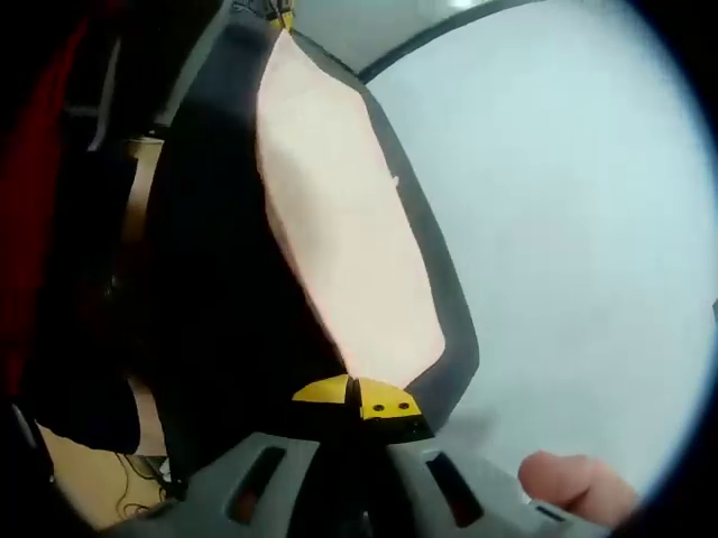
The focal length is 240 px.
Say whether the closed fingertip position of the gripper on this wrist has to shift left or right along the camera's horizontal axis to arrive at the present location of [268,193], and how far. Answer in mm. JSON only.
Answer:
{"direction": "left", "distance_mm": 101}

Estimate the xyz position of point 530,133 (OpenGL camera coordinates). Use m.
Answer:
(0.534, 0.416, -0.497)

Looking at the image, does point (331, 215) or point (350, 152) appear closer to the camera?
point (331, 215)

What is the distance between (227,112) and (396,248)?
317 millimetres

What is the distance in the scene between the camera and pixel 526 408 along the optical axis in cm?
48.8

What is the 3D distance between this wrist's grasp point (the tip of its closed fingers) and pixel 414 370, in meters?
0.21

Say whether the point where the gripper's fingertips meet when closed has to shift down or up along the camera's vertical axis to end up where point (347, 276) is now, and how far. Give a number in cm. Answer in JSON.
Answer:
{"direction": "up", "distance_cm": 4.6}

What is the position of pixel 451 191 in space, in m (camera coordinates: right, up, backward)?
(0.300, 0.246, -0.685)

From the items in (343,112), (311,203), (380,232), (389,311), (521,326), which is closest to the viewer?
(311,203)

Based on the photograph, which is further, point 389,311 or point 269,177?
point 389,311

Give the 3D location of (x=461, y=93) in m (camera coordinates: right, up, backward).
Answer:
(0.380, 0.636, -0.625)

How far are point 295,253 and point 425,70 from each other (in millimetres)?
1010

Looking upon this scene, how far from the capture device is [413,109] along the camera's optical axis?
755 millimetres

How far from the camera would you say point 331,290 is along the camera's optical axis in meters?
0.24

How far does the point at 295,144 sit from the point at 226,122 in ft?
0.34

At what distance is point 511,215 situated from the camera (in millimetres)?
566

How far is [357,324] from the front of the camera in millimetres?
253

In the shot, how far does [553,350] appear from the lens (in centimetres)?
46.6

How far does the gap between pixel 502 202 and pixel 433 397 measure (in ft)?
1.85

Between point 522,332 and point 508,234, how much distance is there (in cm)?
28.2

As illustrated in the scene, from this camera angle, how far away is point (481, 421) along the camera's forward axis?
57.7 cm

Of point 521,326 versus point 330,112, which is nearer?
point 330,112

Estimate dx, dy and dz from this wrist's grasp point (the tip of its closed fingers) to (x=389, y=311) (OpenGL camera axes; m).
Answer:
(0.032, -0.001, -0.180)

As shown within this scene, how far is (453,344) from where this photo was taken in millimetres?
452

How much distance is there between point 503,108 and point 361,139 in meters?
0.55

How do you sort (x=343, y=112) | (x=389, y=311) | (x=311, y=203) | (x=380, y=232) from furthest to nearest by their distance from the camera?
(x=343, y=112) → (x=380, y=232) → (x=389, y=311) → (x=311, y=203)

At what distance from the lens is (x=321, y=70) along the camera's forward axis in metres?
0.48
